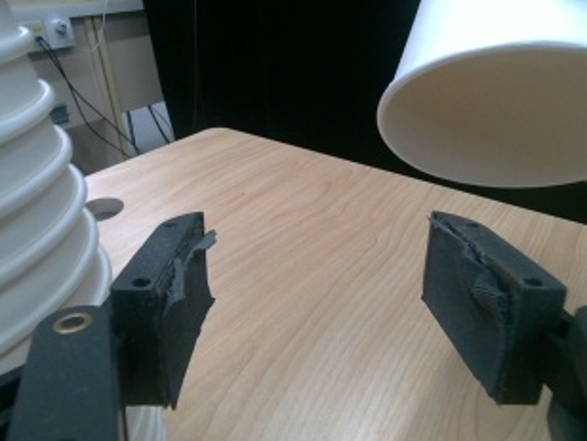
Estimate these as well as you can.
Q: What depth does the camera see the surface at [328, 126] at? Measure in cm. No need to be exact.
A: In camera coordinates, the surface at [328, 126] has a depth of 138 centimetres.
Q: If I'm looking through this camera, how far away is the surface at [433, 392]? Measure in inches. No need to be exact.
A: The distance from the camera to the surface at [433, 392] is 9 inches.
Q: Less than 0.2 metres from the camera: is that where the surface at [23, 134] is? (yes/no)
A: yes
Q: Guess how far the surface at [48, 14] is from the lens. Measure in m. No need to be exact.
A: The range from the camera to the surface at [48, 14] is 1.24 metres.
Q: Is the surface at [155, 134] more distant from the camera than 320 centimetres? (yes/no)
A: no
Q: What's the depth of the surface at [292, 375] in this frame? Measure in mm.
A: The distance between the lens and the surface at [292, 375] is 246 millimetres.
